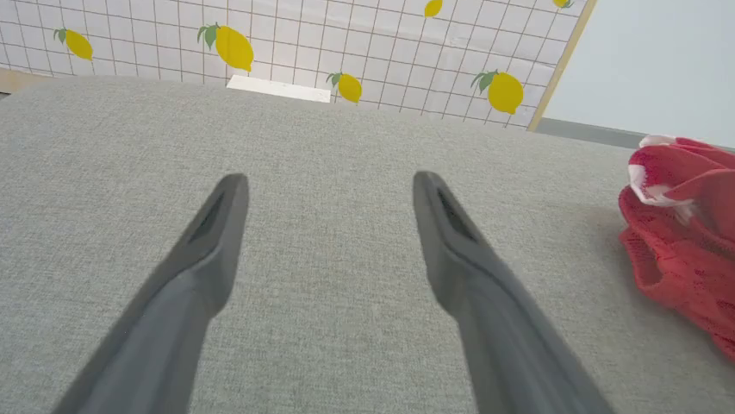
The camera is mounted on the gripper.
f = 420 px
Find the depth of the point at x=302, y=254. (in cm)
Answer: 24.9 cm
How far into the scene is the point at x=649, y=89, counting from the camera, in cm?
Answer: 116.5 cm
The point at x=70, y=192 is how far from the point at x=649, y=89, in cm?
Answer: 133.3 cm
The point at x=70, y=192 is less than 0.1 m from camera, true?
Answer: No
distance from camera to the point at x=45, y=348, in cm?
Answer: 17.9 cm
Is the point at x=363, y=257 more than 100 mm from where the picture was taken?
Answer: Yes
